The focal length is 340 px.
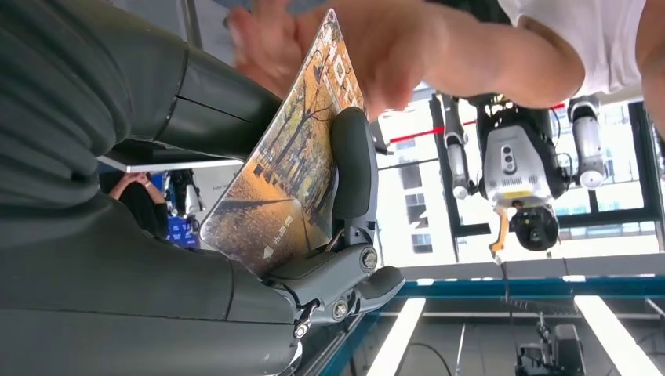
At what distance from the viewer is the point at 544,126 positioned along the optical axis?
153.8 centimetres
